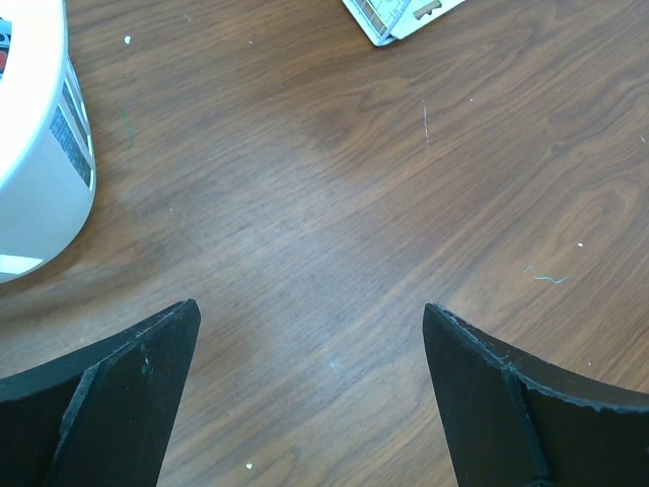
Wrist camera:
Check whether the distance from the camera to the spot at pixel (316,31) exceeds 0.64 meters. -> Nope.
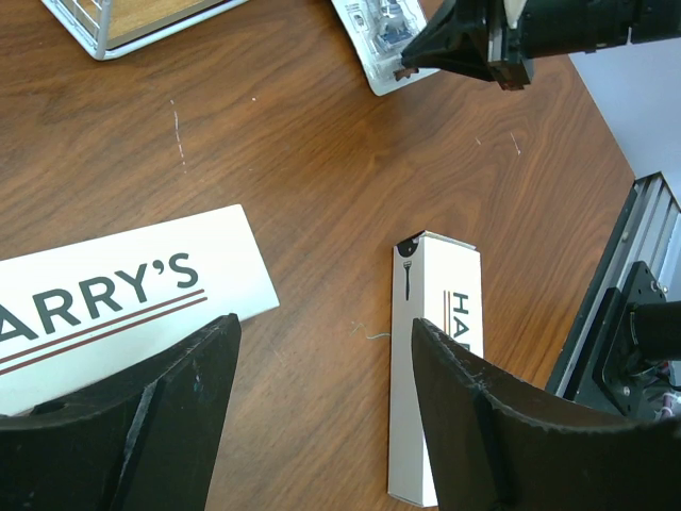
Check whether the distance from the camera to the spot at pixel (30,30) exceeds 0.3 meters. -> Nope.
